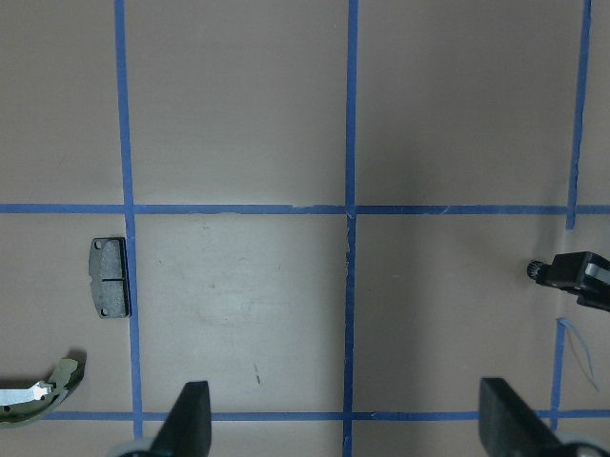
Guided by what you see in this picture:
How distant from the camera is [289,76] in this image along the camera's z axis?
464 millimetres

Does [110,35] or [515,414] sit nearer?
[515,414]

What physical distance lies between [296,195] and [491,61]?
249 mm

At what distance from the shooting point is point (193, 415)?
0.125 metres

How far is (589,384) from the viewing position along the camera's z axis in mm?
510

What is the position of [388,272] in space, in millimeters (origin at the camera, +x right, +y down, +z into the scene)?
(90, 47, 491)

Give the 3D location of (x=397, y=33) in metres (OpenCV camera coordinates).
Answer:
(0.094, -0.205, 0.460)

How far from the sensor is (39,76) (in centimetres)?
46.1

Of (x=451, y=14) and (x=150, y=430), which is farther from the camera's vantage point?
(x=150, y=430)

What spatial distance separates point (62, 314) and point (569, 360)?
1.891 feet

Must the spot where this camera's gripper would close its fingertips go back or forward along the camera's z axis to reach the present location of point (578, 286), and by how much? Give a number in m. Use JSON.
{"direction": "forward", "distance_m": 0.218}

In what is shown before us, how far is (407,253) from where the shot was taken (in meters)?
0.488

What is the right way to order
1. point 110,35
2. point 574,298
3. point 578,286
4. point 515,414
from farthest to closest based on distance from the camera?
point 574,298, point 110,35, point 578,286, point 515,414

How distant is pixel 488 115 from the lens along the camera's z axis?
47.1 centimetres

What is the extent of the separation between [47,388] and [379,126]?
17.90 inches

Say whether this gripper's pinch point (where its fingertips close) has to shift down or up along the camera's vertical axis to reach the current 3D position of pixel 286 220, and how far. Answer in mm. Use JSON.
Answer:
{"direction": "up", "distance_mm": 68}

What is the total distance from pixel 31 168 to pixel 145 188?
123 mm

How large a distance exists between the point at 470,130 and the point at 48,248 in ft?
1.559

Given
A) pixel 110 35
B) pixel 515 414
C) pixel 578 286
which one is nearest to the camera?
pixel 515 414

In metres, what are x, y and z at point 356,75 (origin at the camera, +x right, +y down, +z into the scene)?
(0.052, -0.163, 0.465)

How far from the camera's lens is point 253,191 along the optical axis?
0.478 metres

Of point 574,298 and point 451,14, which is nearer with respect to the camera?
point 451,14

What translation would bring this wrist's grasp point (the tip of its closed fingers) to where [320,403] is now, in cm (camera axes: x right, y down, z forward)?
(0.3, 14.2, 34.8)

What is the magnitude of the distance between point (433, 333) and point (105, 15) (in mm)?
489

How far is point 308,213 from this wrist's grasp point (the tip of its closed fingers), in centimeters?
33.0

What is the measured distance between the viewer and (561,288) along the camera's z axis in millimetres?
414

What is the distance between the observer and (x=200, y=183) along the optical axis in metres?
0.477
